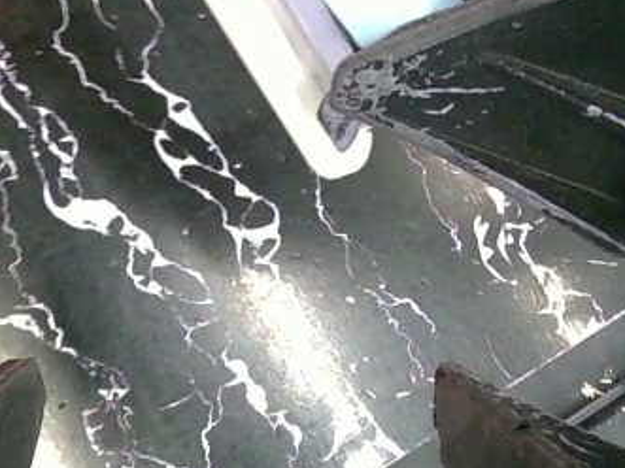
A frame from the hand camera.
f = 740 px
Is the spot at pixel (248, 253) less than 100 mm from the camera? no
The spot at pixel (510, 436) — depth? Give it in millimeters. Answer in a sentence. In this image, the depth of the spot at pixel (510, 436) is roughly 111 mm.
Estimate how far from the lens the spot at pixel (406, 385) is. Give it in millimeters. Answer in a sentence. The estimated depth of the spot at pixel (406, 385) from the camera is 365 mm.
